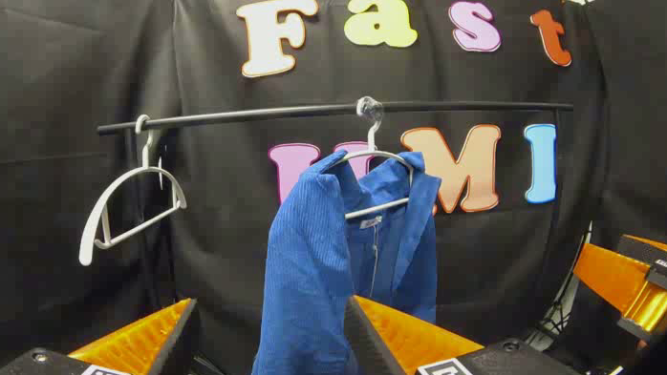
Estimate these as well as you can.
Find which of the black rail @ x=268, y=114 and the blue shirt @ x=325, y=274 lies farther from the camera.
the black rail
